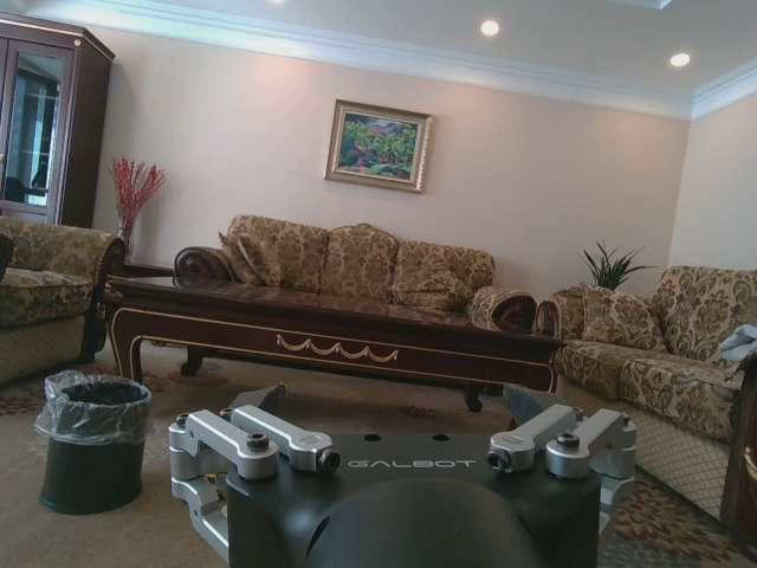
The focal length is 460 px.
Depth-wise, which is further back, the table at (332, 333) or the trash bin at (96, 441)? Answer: the table
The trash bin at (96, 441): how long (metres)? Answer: around 0.34 m
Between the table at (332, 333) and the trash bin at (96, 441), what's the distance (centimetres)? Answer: around 83 cm
